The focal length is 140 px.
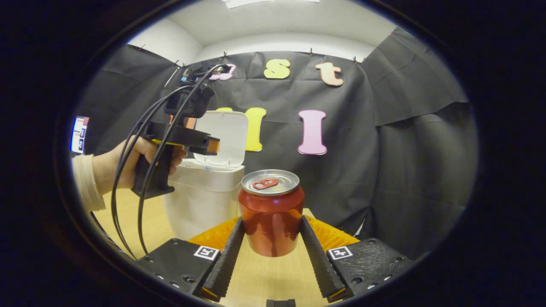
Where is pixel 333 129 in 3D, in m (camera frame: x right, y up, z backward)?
(0.341, 0.187, -0.734)

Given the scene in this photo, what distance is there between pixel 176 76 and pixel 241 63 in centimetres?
73.5

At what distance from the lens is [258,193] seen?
10.3 cm

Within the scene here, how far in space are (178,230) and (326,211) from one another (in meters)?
0.780

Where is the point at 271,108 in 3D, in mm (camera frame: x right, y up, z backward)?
(-22, 344, -796)

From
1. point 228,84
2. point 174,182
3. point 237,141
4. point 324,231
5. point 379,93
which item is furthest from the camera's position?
point 228,84

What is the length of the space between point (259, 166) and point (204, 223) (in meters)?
0.546

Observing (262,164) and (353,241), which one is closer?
(353,241)

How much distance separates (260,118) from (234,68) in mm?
609

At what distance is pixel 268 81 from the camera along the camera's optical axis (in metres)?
0.812

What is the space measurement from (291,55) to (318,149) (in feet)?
2.926

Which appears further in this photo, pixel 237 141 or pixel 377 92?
pixel 377 92

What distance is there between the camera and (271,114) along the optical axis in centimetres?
79.2

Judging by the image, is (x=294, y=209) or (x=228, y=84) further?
(x=228, y=84)

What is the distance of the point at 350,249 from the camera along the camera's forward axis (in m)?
0.058

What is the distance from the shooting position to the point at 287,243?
4.48 inches

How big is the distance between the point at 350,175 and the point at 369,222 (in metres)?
0.406

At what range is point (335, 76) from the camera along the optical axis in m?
0.732

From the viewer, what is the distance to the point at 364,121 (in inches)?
27.77

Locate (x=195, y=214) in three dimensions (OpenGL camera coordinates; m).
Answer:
(-0.187, -0.149, -0.255)

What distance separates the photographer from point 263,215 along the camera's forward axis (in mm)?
101

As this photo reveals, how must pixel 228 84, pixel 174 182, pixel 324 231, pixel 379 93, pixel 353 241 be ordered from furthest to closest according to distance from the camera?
pixel 228 84 → pixel 379 93 → pixel 174 182 → pixel 324 231 → pixel 353 241

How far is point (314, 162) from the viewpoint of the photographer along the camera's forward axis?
0.750m
